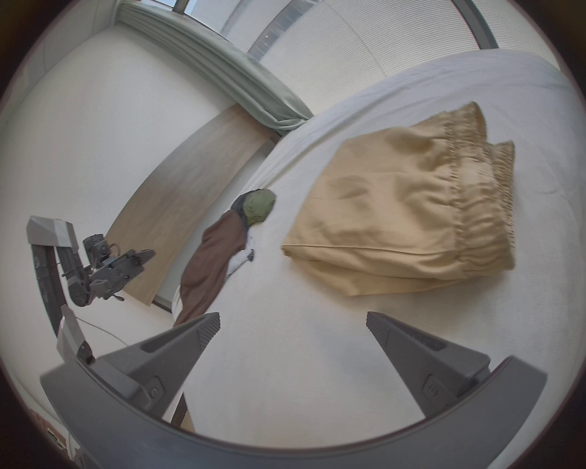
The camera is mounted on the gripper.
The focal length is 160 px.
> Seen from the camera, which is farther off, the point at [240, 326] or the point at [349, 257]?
The point at [240, 326], it's more distant.
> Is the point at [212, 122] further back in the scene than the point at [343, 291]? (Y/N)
Y
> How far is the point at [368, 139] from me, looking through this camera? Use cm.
It's about 21.8 centimeters away.
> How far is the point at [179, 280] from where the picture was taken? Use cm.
The point at [179, 280] sits about 73.5 centimeters away.
